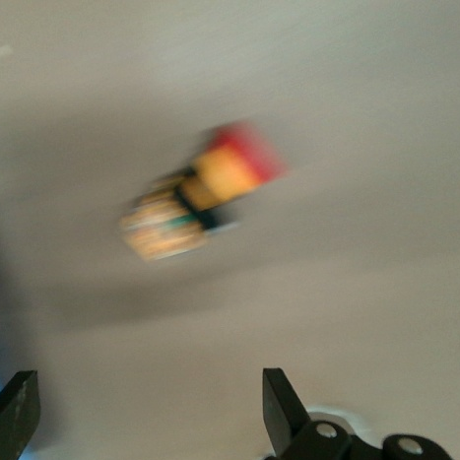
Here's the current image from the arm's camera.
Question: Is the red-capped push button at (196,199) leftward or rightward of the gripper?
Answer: right

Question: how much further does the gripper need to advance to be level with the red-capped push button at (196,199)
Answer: approx. 4.4 cm

